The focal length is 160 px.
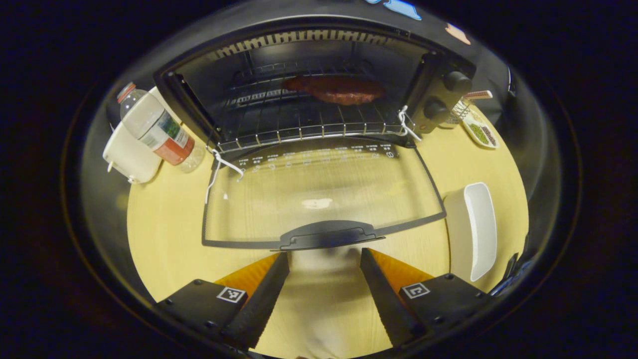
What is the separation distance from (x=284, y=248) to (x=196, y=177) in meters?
0.204

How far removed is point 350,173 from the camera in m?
0.199

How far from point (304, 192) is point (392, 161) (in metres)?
0.128

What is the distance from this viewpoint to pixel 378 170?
0.655 feet

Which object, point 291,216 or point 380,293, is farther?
point 291,216

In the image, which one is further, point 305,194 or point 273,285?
point 305,194

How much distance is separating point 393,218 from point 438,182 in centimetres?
10.4

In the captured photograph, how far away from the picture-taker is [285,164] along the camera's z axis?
8.18 inches

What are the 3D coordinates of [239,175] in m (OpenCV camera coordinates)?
(-0.111, -0.013, 0.202)

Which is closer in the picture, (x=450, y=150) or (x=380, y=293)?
(x=380, y=293)

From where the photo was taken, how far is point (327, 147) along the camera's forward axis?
0.709 ft

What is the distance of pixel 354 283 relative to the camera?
141mm

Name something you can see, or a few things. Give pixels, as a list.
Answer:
- small wire basket (461, 107)
- pale wooden table (164, 234)
- white toaster (127, 157)
- wire rack (309, 124)
- electric oven (319, 85)
- clear plastic bottle (157, 132)

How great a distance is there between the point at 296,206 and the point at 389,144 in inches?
6.49

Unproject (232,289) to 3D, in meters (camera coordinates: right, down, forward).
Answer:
(-0.052, 0.072, 0.064)

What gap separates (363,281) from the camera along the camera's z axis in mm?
142

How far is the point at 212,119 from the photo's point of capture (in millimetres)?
157

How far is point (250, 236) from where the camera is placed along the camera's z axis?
6.55 inches
